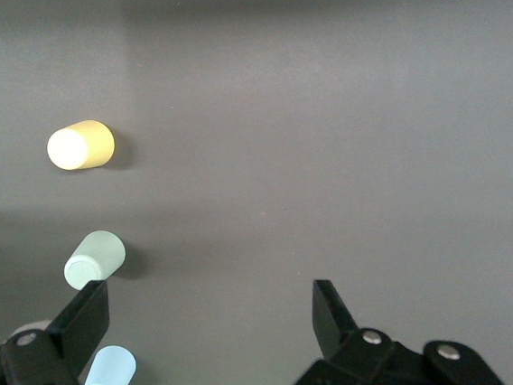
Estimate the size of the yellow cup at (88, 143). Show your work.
True size ≈ 10.3 cm
Edge pixels: (48, 154), (113, 138)
Size in the image = √((113 − 48)² + (154 − 138)²) = 67 px
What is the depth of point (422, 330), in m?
0.622
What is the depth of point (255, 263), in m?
0.600
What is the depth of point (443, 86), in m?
0.552
